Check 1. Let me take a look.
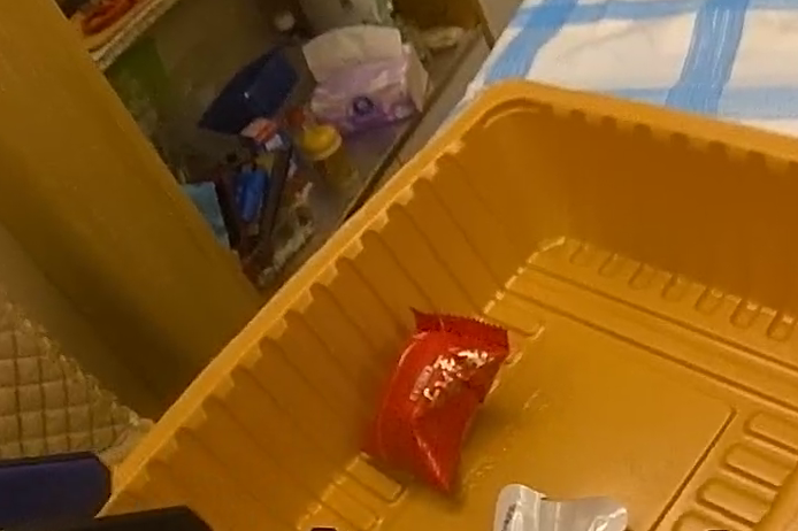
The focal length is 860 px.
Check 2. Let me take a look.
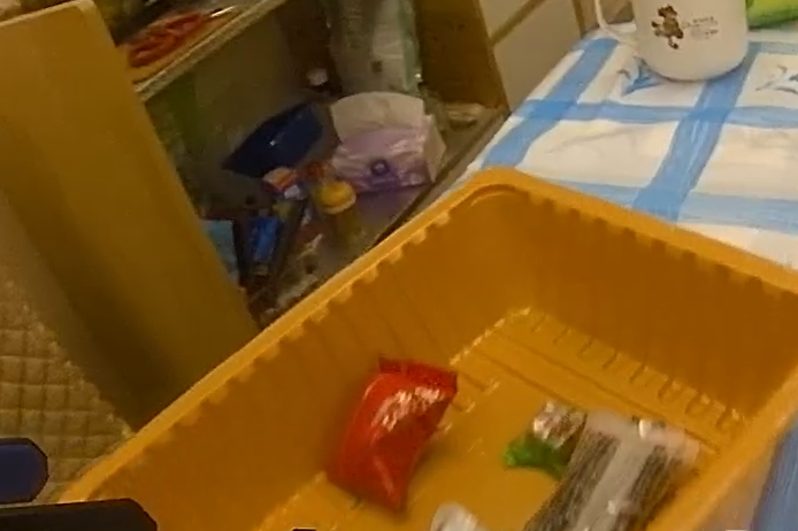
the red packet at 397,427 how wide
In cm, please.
3.7 cm

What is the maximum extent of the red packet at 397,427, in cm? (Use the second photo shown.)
6.5 cm

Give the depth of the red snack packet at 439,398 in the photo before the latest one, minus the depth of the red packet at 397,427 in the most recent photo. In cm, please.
-5.4 cm

